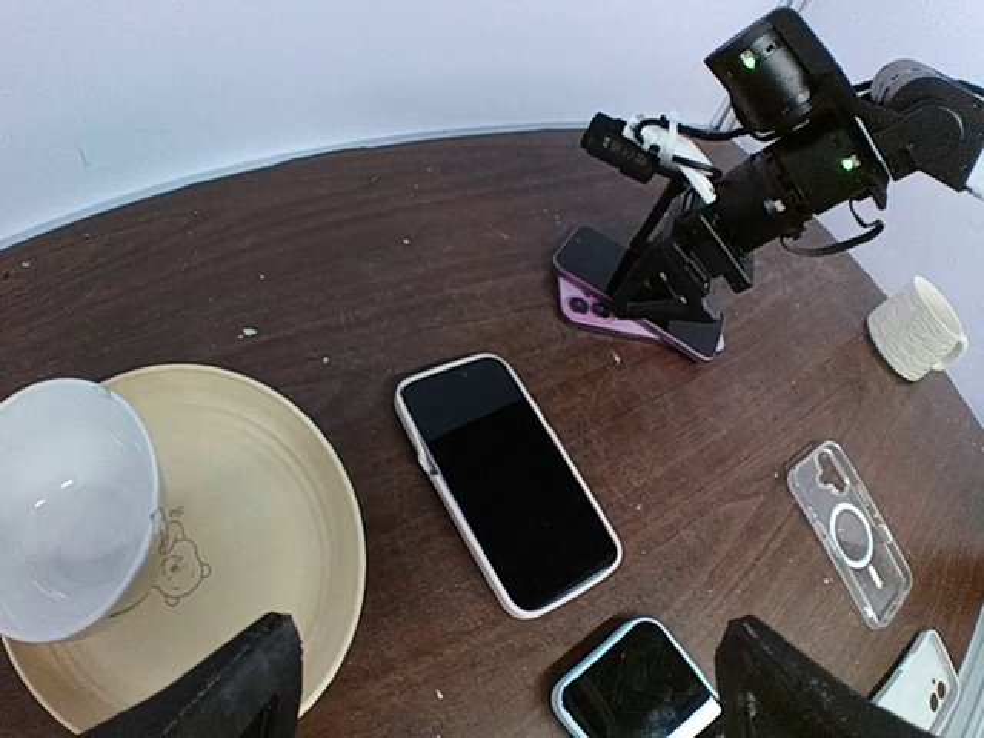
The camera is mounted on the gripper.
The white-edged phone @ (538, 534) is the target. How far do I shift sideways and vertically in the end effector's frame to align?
In the gripper frame, pointing the fingers straight at the white-edged phone @ (538, 534) calls for a shift of 0.015 m to the right and 0.096 m down.
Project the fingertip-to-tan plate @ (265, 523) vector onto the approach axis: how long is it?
Looking down the gripper's axis, the fingertips are behind the tan plate @ (265, 523) by 0.122 m.
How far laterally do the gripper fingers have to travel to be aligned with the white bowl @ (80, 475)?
Taken left-right from the claw, the white bowl @ (80, 475) is located 0.207 m to the left.
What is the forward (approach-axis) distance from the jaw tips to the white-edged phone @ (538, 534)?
The remaining forward travel before the fingers are even with the white-edged phone @ (538, 534) is 0.148 m.
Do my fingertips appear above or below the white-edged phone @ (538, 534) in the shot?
The fingertips appear below the white-edged phone @ (538, 534) in the shot.
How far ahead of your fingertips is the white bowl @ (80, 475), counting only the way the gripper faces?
Looking down the gripper's axis, the fingertips are behind the white bowl @ (80, 475) by 0.090 m.
